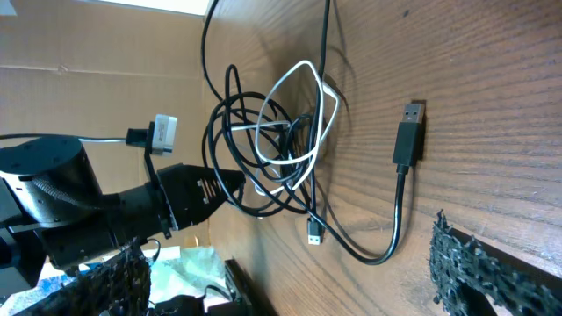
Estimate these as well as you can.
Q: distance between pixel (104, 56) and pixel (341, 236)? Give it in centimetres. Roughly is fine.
approx 95 cm

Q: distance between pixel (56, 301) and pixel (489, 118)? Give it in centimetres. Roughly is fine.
approx 18 cm

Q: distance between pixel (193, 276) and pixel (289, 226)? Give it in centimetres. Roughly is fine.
approx 79 cm

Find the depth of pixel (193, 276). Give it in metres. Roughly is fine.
It's roughly 1.01 m from the lens.

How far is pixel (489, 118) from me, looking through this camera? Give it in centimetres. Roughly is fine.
The depth is 14 cm.

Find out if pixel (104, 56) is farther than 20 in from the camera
Yep.

